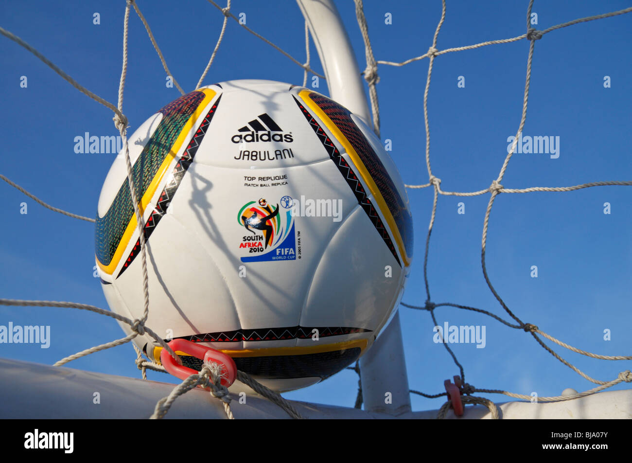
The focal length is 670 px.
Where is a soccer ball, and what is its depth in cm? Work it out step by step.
Pixel: (257, 229)
Endpoints: (115, 161), (398, 298)
Size in the image = √((398 − 115)² + (298 − 161)²) = 314 px
True size ≈ 21.8 cm
Depth = focal length × true size ÷ size in the image = 670 × 21.8 ÷ 314 = 46.5 cm
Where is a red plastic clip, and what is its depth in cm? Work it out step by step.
Pixel: (201, 355)
Endpoints: (160, 352), (236, 369)
Size in the image = √((236 − 160)² + (369 − 352)²) = 78 px
True size ≈ 5.3 cm
Depth = focal length × true size ÷ size in the image = 670 × 5.3 ÷ 78 = 45.5 cm
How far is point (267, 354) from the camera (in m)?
0.47
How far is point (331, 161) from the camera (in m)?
0.48
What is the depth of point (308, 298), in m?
0.46
